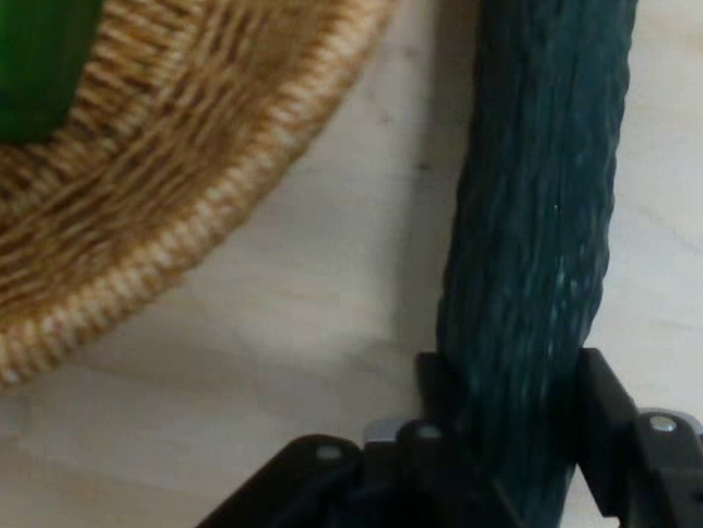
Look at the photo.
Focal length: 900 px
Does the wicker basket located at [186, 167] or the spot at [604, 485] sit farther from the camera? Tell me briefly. It would be the wicker basket located at [186, 167].
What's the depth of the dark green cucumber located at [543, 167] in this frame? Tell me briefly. Roughly 18.2 centimetres.
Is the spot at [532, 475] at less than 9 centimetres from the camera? no
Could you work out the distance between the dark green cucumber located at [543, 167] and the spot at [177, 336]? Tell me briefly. That's roughly 9.5 centimetres.
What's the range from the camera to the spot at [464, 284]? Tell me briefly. It's 18.8 centimetres away.
